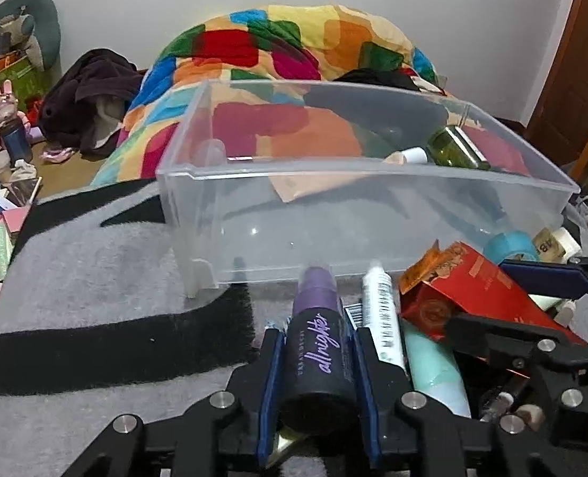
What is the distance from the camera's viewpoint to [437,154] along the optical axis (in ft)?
0.90

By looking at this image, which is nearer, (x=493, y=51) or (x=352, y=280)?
(x=352, y=280)

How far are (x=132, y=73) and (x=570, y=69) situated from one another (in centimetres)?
241.7

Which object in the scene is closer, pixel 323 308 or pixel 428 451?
pixel 428 451

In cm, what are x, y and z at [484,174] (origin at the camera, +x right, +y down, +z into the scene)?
(10.3, -3.7, 15.3)

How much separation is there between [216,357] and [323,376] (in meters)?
0.07

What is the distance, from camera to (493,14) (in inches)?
53.46

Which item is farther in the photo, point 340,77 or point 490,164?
point 340,77

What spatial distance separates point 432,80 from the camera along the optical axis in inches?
34.83

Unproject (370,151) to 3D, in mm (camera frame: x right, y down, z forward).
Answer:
(74, -86, 305)

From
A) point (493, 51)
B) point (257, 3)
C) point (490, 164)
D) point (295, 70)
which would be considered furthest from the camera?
point (493, 51)

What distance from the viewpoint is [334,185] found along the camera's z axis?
145 mm

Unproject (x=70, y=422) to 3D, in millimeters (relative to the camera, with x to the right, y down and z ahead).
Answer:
(-106, 82, 106)

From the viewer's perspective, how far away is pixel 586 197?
1067 mm

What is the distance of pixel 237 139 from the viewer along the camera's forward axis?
27.9cm

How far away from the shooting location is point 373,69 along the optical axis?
789 mm

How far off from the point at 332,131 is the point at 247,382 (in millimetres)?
249

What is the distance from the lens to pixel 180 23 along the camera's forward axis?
4.267 ft

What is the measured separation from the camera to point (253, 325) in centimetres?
15.8

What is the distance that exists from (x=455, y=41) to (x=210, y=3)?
4.605 feet

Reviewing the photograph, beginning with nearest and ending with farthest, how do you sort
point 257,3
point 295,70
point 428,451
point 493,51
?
point 428,451, point 295,70, point 257,3, point 493,51

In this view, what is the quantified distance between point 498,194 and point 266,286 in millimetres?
147
